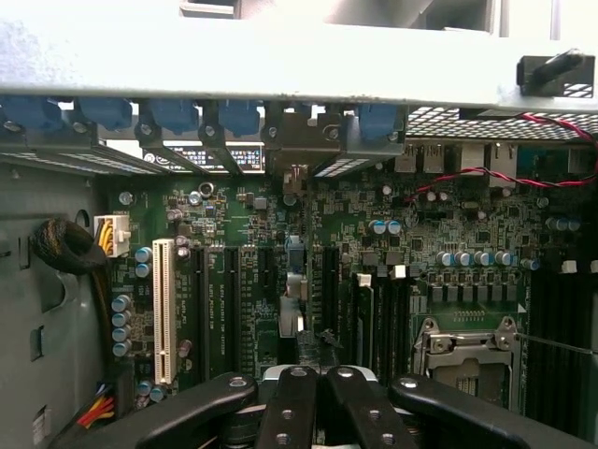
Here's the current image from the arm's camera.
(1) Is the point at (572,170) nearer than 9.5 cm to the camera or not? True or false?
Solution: false
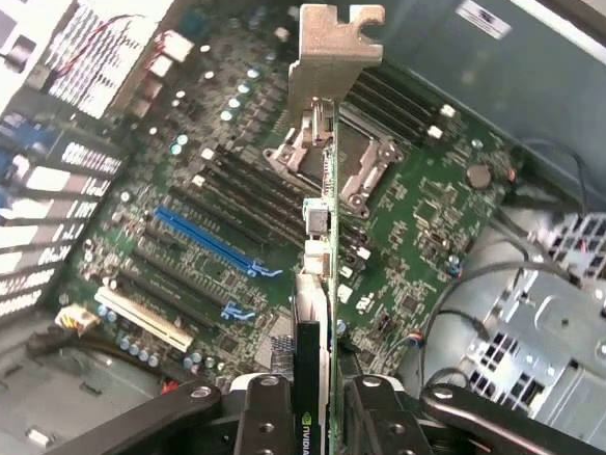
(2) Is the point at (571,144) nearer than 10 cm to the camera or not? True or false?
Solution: false
